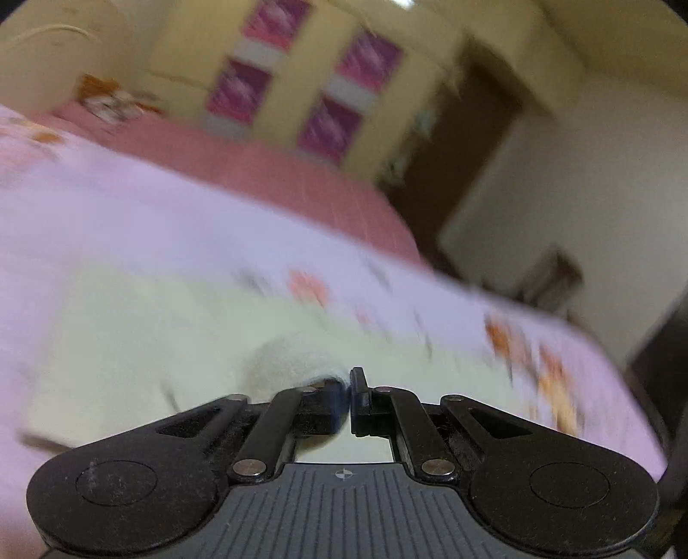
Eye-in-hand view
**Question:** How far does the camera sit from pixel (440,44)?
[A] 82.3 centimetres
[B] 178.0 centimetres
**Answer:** [B]

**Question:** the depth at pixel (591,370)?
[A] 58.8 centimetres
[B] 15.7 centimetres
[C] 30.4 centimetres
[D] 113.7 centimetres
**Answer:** [A]

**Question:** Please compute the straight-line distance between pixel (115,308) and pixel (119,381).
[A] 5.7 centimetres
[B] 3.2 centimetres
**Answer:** [A]

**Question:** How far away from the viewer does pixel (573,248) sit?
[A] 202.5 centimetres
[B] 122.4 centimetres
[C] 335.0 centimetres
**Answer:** [A]

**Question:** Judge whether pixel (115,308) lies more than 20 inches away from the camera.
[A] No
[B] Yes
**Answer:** [A]

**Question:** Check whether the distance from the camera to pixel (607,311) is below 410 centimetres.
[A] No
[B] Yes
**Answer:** [B]

